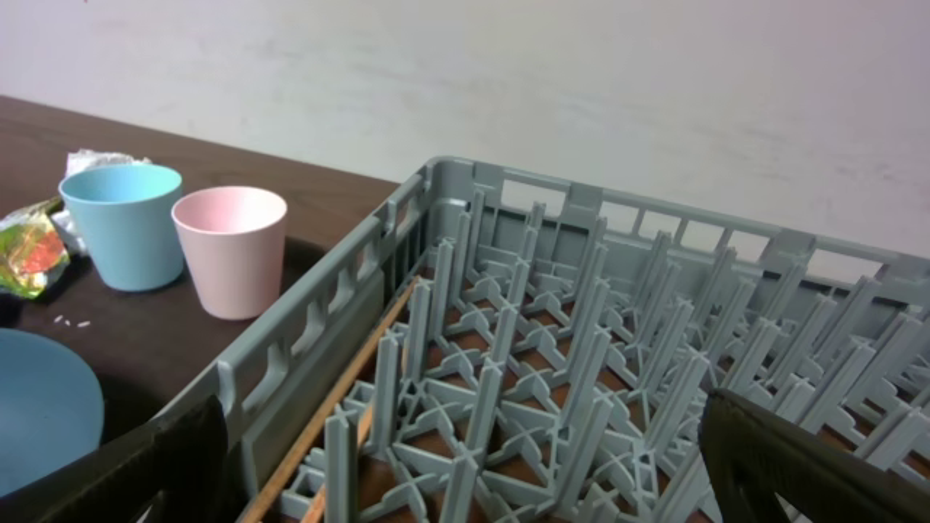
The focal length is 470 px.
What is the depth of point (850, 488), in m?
0.060
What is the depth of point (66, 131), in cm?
64.9
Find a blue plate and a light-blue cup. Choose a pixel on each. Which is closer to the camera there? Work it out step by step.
Blue plate: pixel (50, 387), depth ≈ 24.8 cm
Light-blue cup: pixel (140, 233), depth ≈ 34.1 cm
Comparison: 24.8 < 34.1
Answer: blue plate
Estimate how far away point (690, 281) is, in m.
0.442
